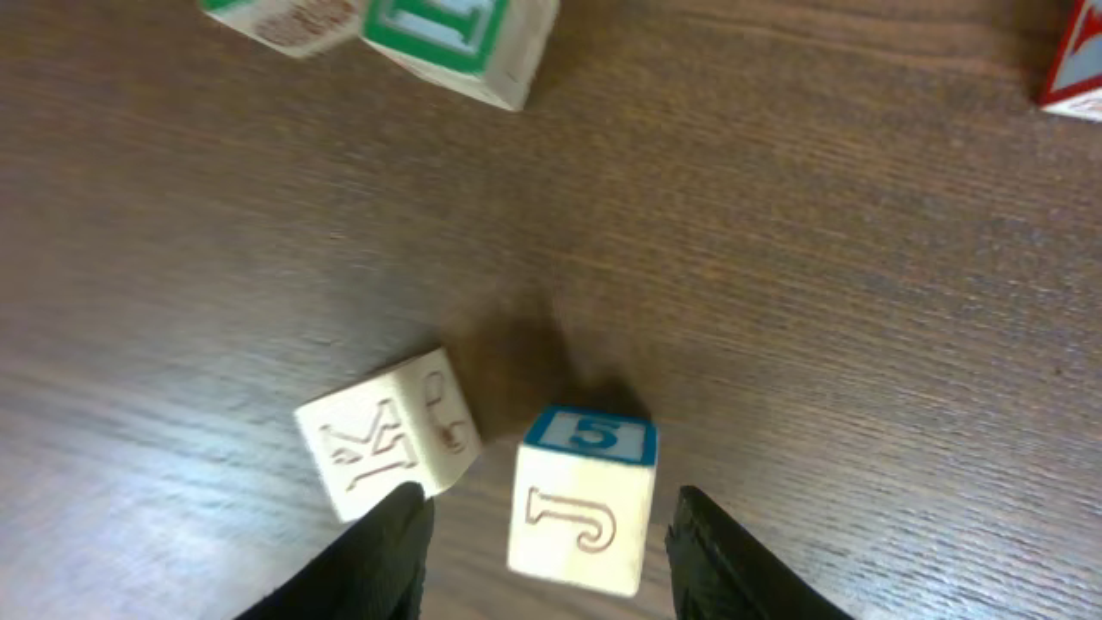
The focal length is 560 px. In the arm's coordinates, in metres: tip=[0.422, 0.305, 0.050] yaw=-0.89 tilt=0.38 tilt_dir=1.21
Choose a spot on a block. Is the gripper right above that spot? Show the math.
Block: at (588, 455)
Going straight down, the gripper lands at: (568, 459)
Offset right in the image ≈ 0.004 m
Offset up in the image ≈ 0.000 m
Image right, in the arm's axes = (cos(yaw), sin(yaw)) = (cos(-0.89), sin(-0.89)) = (0.629, -0.777)
Image up, in the arm's axes = (-sin(yaw), cos(yaw)) = (0.777, 0.629)
Move = offset right * image right + offset up * image up = 0.004 * (0.629, -0.777) + 0.000 * (0.777, 0.629) = (0.003, -0.003) m
Goal = tip + move = (0.422, 0.305) + (0.003, -0.003) = (0.425, 0.302) m
Length of the move = sqrt(0.003^2 + (-0.003)^2) = 0.004 m
Lined up (within 0.02 m)? 0.004 < 0.02, so yes
